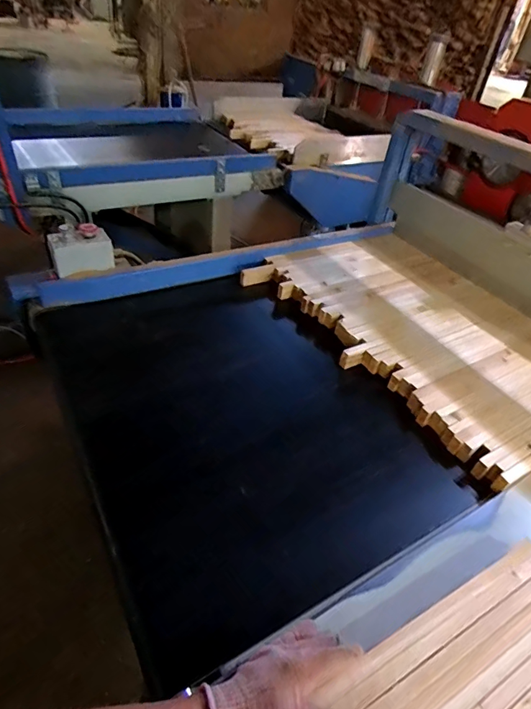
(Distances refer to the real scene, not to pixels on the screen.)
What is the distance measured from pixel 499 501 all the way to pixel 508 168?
2.013 meters

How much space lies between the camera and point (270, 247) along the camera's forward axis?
120.0cm

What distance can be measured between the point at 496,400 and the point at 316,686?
0.622 meters

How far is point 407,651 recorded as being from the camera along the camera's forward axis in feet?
1.625

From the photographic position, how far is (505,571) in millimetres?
574

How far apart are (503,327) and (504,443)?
39.8 cm

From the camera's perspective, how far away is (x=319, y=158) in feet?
6.526

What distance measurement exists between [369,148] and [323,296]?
1.390 m

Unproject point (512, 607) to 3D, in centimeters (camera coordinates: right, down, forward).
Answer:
(31.1, 31.8, 54.1)

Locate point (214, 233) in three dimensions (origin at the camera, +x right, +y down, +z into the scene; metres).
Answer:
(-0.225, -0.533, 1.906)

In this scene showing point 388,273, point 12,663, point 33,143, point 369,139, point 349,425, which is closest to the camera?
point 349,425

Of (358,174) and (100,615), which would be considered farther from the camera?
(358,174)

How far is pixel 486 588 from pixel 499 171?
2178 millimetres

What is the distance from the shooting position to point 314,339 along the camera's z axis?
1009 millimetres

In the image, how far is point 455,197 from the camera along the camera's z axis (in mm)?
2329

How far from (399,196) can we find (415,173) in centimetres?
111.9

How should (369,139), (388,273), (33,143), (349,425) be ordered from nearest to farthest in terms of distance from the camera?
(349,425)
(388,273)
(33,143)
(369,139)

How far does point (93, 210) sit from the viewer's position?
1.592m

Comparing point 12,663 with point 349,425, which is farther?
point 12,663

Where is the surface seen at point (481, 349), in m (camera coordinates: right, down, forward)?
(0.486, -0.012, 0.975)

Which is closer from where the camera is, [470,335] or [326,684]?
[326,684]

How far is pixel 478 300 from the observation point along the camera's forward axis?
1.151 m

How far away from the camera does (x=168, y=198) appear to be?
170.2 centimetres
